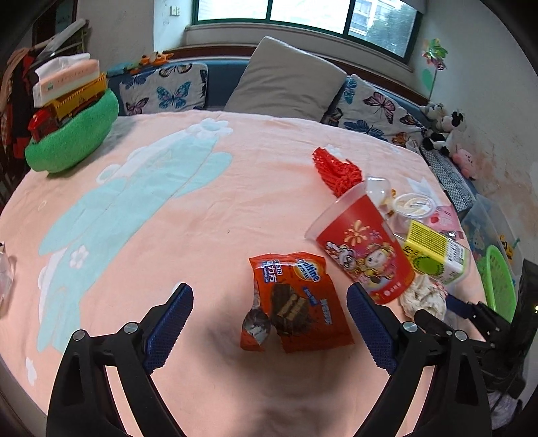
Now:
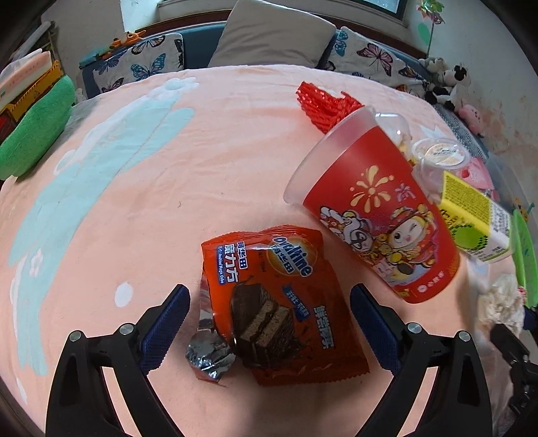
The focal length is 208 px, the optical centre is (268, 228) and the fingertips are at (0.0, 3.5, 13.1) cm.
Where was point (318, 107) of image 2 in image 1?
[328, 167]
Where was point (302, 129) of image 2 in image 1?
[314, 184]
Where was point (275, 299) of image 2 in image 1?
[297, 293]
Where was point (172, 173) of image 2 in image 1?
[220, 207]
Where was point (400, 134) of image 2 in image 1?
[384, 193]
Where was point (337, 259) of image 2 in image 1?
[334, 273]
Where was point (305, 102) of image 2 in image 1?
[318, 162]
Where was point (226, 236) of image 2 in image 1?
[265, 255]
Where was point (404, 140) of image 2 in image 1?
[387, 197]
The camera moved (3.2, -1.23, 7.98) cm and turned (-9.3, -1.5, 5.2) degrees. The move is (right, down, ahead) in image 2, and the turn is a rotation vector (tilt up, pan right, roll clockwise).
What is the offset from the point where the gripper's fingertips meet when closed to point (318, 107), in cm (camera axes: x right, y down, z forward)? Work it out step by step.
Match in image 1: (328, 167)
Lens distortion: too large to triangulate
Depth ~ 19.4 cm
Right of the camera ~ 5.5 cm
Down from the camera ~ -13.3 cm
Offset = (right, down, depth) - fingertips = (5.5, -13.3, 19.4) - (0.0, 3.5, 13.1) = (5.5, -16.8, 6.3) cm
Between the fingers? no
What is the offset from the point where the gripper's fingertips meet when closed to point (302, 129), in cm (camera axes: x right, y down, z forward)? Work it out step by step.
Match in image 1: (314, 184)
Lens distortion: small
Corrected for the turn = (314, 184) rotated by (9.3, 1.5, -5.2) degrees = (316, 142)
Disparity in x = 316 - 302 = 14 px
Pixels from centre = 316 - 268 = 48 px
Depth = (focal length * move right - pixels from centre * move ahead) / disparity = (208 * 3.2 - 48 * 7.98) / 14 = (665.6 - 383.04) / 14 = 282.56 / 14 = 20.2 cm
Right of the camera ~ 3.6 cm
Down from the camera ~ -10.6 cm
Offset = (right, down, depth) - fingertips = (3.6, -10.6, 20.2) - (0.0, 3.5, 13.1) = (3.6, -14.1, 7.1) cm
Between the fingers? no
